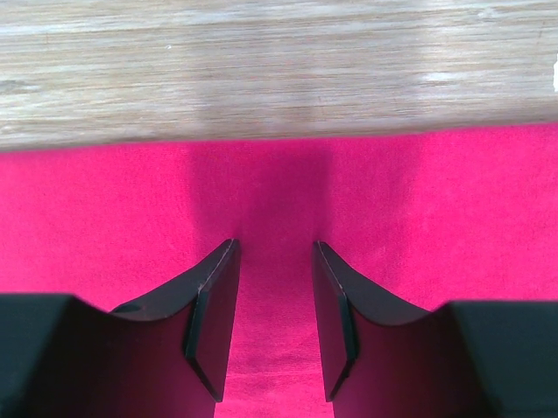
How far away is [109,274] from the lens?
160 millimetres

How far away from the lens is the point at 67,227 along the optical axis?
156 mm

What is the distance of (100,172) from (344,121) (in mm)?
107

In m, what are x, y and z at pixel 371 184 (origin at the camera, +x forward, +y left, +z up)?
(0.144, -0.039, 0.010)

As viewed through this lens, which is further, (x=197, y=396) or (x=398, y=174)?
(x=398, y=174)

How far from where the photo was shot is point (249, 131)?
5.69 inches

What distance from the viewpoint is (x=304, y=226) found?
5.94 inches

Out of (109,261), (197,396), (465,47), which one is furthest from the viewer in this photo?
(109,261)

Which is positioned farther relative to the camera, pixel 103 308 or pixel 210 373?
pixel 103 308

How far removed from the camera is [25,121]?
0.490 feet

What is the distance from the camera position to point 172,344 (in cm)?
6.1

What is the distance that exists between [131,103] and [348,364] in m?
0.131

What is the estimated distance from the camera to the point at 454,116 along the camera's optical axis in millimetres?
138

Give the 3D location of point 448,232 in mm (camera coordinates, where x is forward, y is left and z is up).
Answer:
(148, -74, -10)

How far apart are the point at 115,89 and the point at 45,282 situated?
97mm

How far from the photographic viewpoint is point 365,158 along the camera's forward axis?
142 mm

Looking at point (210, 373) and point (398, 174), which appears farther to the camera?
point (398, 174)

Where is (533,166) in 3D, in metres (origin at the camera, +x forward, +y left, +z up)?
(0.139, -0.105, 0.017)

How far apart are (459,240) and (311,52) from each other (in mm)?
102

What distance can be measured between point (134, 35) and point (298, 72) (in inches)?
2.70

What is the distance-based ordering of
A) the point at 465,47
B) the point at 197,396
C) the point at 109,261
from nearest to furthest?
the point at 197,396
the point at 465,47
the point at 109,261

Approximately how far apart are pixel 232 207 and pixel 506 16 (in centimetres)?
13.1

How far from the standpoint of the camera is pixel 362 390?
0.228ft
